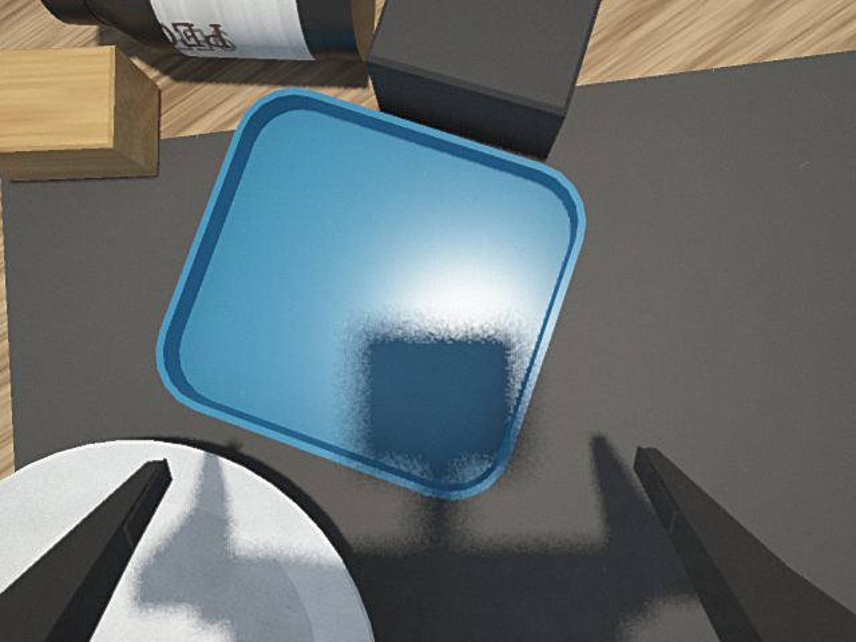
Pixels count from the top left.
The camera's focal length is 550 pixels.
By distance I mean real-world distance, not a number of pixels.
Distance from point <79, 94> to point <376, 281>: 102 millimeters
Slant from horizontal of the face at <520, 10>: 0°
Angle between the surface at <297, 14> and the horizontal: 60°
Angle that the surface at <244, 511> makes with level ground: 31°
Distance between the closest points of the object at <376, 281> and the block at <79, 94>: 26 millimeters
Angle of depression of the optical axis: 85°
